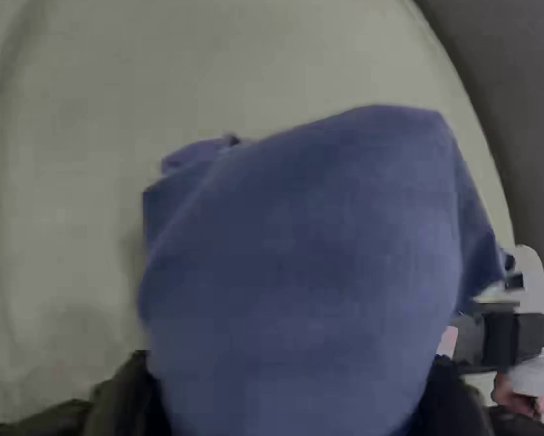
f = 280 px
1. Checking: how far is pixel column 469, row 91 from my camera right now?
661 millimeters
2. Determine whether pixel column 527, row 162 is positioned farther from the camera than pixel column 430, row 13.
no
3. Need depth of pixel column 513, row 118 from the camera.
553 millimeters
